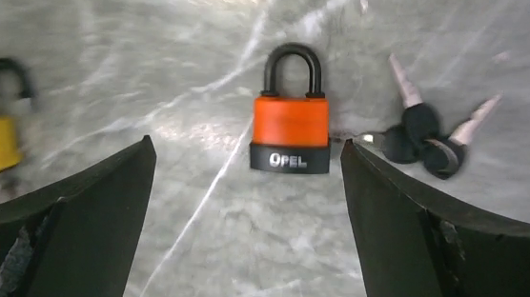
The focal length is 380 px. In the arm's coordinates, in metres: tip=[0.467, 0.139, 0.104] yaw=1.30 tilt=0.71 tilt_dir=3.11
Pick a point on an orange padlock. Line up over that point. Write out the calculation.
Orange padlock: pixel (291, 127)
Going straight down, the gripper lands at: (272, 117)
Offset right in the picture ≈ 0.011 m
Offset up in the picture ≈ -0.004 m
Picture right, in the arm's axes = (cos(yaw), sin(yaw)) = (cos(1.30), sin(1.30)) = (0.267, 0.964)
Picture up, in the arm's axes = (-sin(yaw), cos(yaw)) = (-0.964, 0.267)
Move = offset right · picture right + offset up · picture up = 0.011 · (0.267, 0.964) + (-0.004) · (-0.964, 0.267) = (0.007, 0.010) m
Goal = tip + move = (0.467, 0.139) + (0.007, 0.010) = (0.474, 0.149) m
Distance to move = √(0.007² + 0.010²) = 0.012 m
Lined up to begin with (within 0.02 m)? 0.012 < 0.02, so yes
